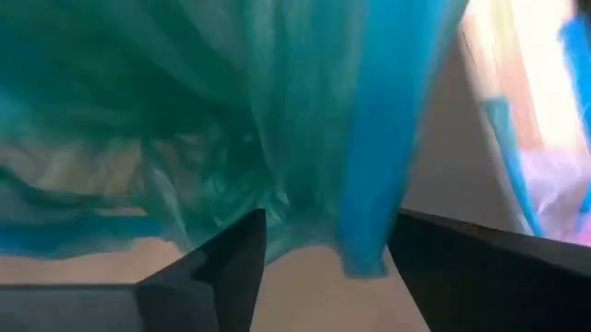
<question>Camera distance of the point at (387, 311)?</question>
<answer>Roughly 320 millimetres from the viewpoint.</answer>
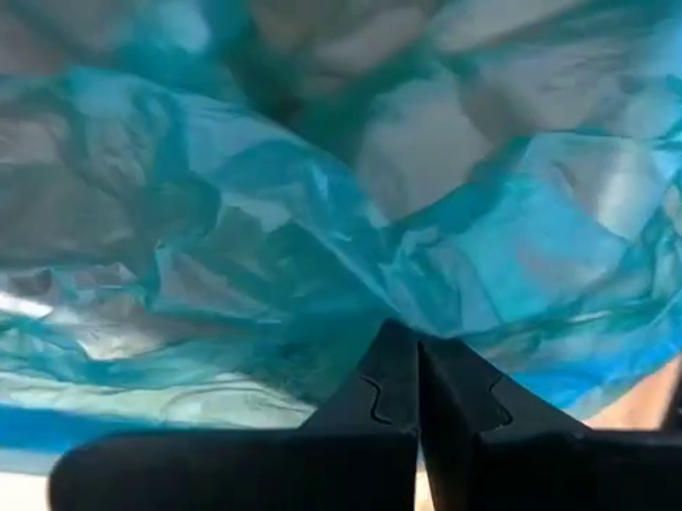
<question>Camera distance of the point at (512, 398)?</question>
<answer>Roughly 65 millimetres from the viewpoint.</answer>
